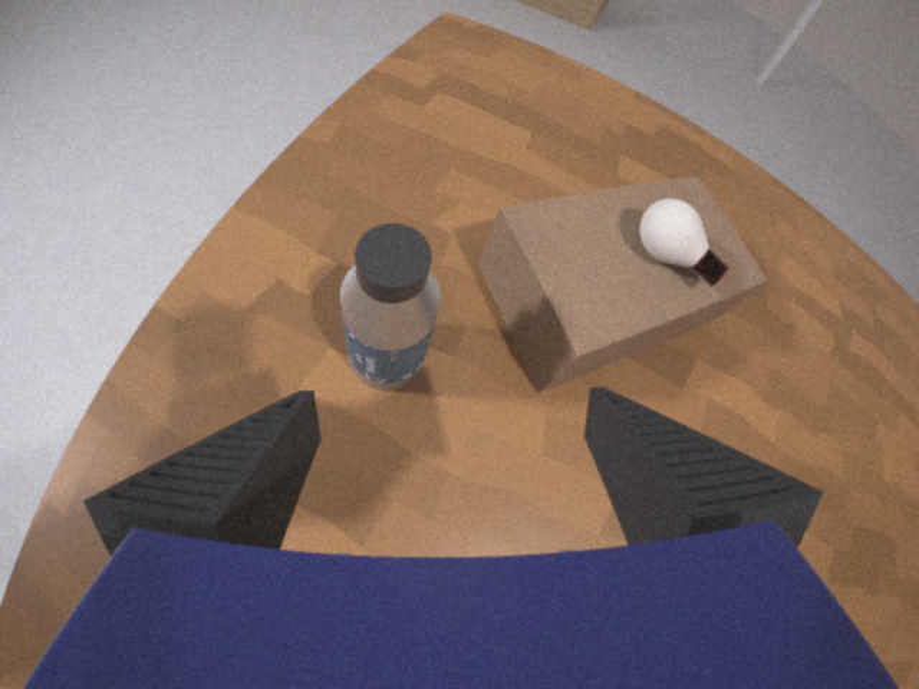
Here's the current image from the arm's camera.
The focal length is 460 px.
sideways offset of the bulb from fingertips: 123 mm to the right
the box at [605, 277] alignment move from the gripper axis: 85 mm to the right / 20 mm up
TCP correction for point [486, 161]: 28 mm to the right / 88 mm up
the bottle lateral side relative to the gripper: left
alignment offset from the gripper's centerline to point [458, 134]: 7 mm to the right / 112 mm up
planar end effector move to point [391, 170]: 45 mm to the left / 81 mm up
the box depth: 242 mm
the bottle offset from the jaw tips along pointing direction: 55 mm
